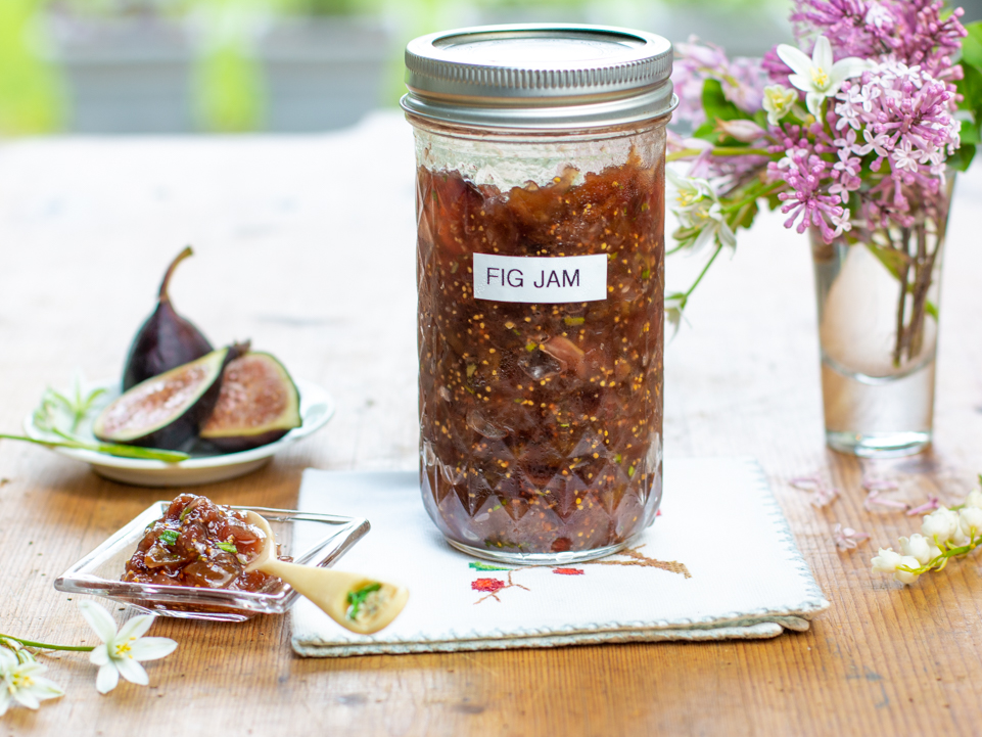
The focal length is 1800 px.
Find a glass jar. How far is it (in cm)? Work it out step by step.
Pixel: (540, 285)
Edge pixels: (540, 30), (540, 559)
Apparent size = 559 - 30 = 529 px
Actual size ≈ 14.1 cm
Distance from the camera = focal length * actual size / apparent size = 1800 * 14.1 / 529 = 48.0 cm
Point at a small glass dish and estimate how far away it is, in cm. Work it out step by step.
Pixel: (206, 598)
Edge pixels: (58, 589), (370, 527)
Apparent size = sqrt((370 - 58)^2 + (589 - 527)^2) = 318 px
Actual size ≈ 8.5 cm
Distance from the camera = focal length * actual size / apparent size = 1800 * 8.5 / 318 = 48.1 cm
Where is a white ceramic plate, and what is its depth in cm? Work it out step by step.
Pixel: (195, 464)
Edge pixels: (28, 435), (332, 416)
Apparent size = sqrt((332 - 28)^2 + (435 - 416)^2) = 305 px
Actual size ≈ 9.5 cm
Distance from the camera = focal length * actual size / apparent size = 1800 * 9.5 / 305 = 56.1 cm
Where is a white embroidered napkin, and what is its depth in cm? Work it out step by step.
Pixel: (601, 599)
Edge pixels: (300, 599), (808, 568)
Apparent size = sqrt((808 - 300)^2 + (599 - 568)^2) = 509 px
Actual size ≈ 13.9 cm
Distance from the camera = focal length * actual size / apparent size = 1800 * 13.9 / 509 = 49.2 cm
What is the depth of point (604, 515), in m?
0.497
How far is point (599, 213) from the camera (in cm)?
46.7
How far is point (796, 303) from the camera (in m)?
0.745
